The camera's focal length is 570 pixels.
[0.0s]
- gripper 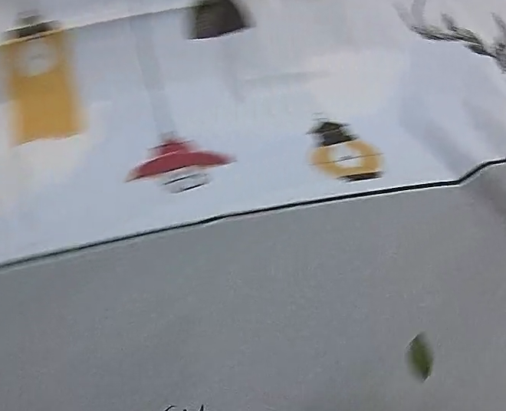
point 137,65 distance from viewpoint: 50.3 cm.
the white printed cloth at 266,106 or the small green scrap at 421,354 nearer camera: The small green scrap.
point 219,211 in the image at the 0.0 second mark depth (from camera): 42.3 cm.
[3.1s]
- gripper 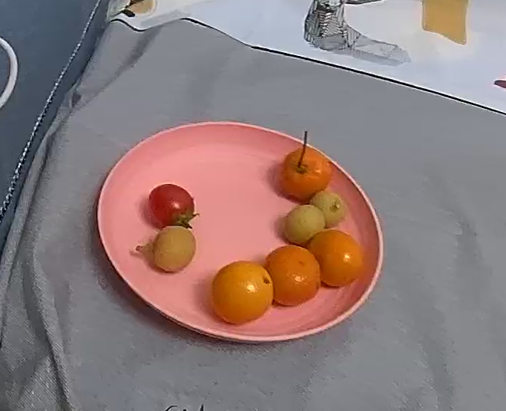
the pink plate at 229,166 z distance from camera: 45.4 cm.
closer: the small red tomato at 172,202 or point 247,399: Point 247,399.
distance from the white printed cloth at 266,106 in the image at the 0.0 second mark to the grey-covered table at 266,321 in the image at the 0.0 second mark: 22.7 cm.
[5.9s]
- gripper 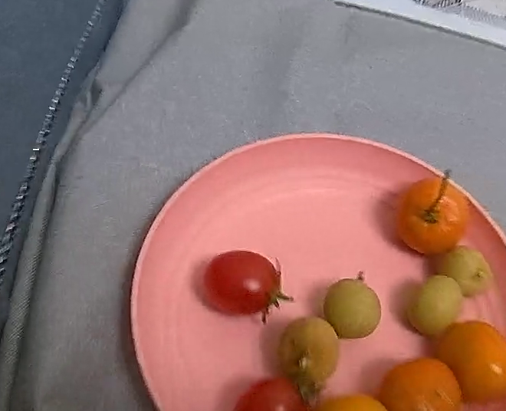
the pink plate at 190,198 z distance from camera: 28.2 cm.
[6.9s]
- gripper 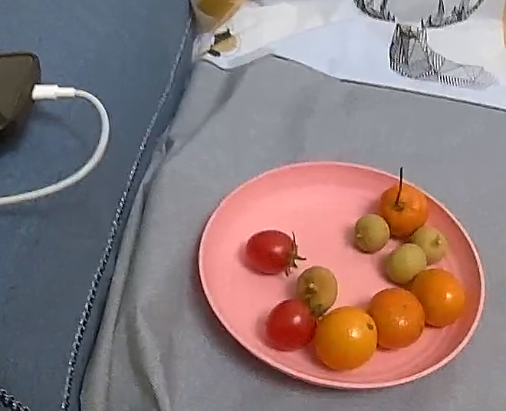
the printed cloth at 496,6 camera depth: 65.0 cm.
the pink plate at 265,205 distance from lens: 44.1 cm.
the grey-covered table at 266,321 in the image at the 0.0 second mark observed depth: 35.7 cm.
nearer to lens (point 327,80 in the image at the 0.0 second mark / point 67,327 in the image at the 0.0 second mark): Point 67,327 in the image at the 0.0 second mark.
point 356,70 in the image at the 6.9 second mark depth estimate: 60.8 cm.
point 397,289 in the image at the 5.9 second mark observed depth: 28.4 cm.
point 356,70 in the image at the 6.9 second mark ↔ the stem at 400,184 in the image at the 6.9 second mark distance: 22.5 cm.
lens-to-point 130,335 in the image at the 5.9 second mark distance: 24.3 cm.
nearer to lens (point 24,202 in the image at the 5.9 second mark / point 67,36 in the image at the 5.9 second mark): Point 24,202 in the image at the 5.9 second mark.
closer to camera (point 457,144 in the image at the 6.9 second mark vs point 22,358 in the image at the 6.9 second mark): Point 22,358 in the image at the 6.9 second mark.
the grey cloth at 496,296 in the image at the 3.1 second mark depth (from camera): 42.2 cm.
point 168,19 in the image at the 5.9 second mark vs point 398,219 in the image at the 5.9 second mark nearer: Point 398,219 in the image at the 5.9 second mark.
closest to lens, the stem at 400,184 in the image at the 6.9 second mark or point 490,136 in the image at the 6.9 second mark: The stem at 400,184 in the image at the 6.9 second mark.
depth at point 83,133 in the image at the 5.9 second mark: 30.3 cm.
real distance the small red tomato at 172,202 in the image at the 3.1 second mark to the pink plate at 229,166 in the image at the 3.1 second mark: 7.9 cm.
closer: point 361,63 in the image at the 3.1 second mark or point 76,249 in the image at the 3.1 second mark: Point 76,249 in the image at the 3.1 second mark.
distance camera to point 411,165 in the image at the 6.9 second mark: 50.0 cm.
